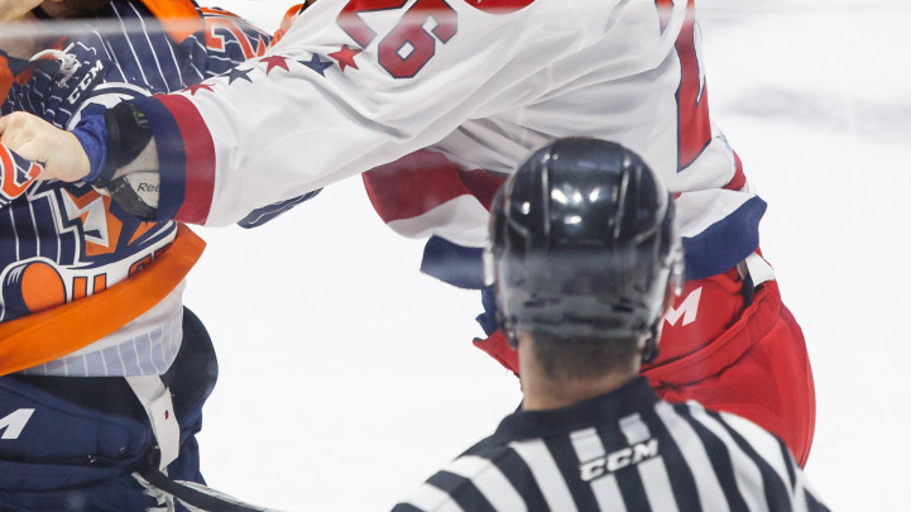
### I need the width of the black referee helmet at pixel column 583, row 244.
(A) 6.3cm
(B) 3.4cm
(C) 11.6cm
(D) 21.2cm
D

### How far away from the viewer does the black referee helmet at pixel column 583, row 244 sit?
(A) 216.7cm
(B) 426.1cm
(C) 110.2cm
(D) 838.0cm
A

